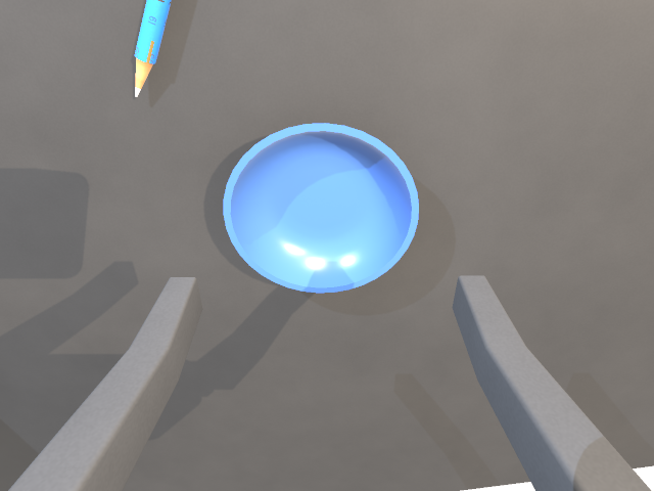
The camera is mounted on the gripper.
**From where this photo was taken, how far away is the bowl located at (321,208)? No need to be exact. Spell it out.**
twenty-one centimetres

**Identify whichever of the point at (614,130) and the point at (253,2) lies farther from the camera.**
the point at (614,130)

**As seen in the photo, which lies farther from the camera: the point at (148,229) or the point at (272,1)?**
the point at (148,229)

**Say which is nearer to the lens: the point at (334,426) or the point at (298,342).**
the point at (298,342)

**Taking depth into account, what's the distance between the bowl located at (321,208) and the point at (272,1)? No need to be exact. Spell it out.**
eight centimetres

